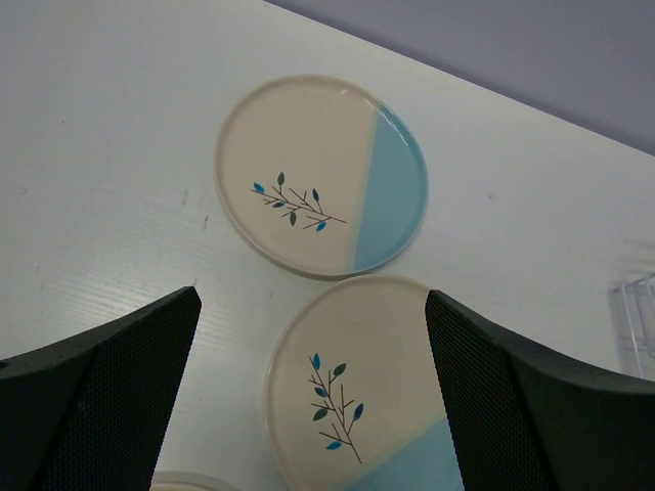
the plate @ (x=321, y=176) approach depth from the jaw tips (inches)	8.5
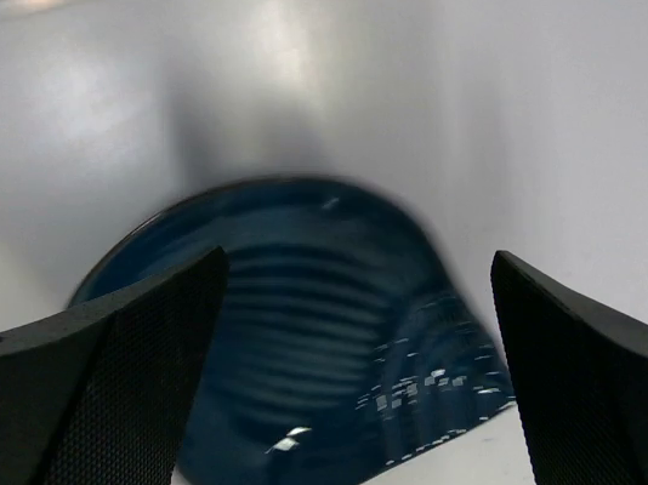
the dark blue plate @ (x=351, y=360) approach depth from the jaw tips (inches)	0.2
